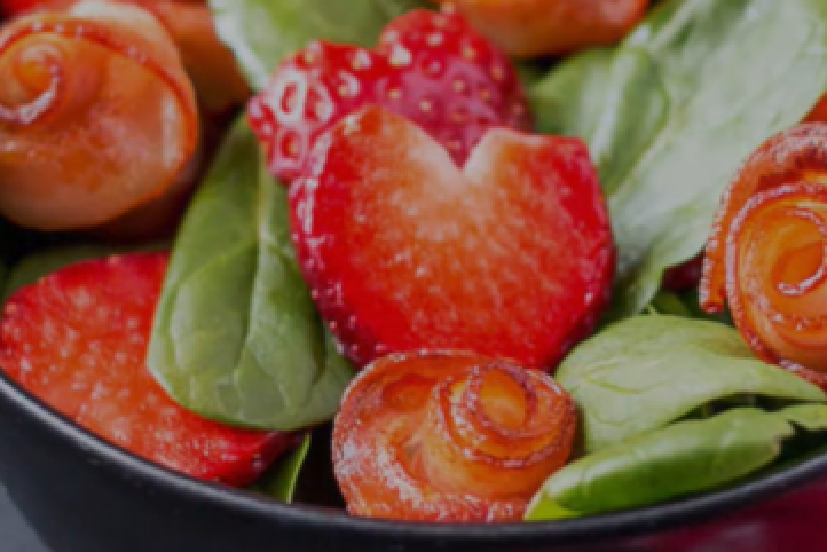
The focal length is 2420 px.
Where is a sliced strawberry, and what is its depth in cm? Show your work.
Pixel: (452, 241)
Edge pixels: (292, 214), (610, 269)
Apparent size = √((610 − 292)² + (269 − 214)²) = 323 px
Physical size ≈ 3.7 cm
Distance = focal length × physical size ÷ apparent size = 2420 × 3.7 ÷ 323 = 27.7 cm
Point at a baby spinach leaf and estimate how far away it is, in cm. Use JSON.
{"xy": [702, 99], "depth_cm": 29.7}
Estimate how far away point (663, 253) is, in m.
0.282
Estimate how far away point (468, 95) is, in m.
0.289
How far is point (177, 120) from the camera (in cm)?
28.5
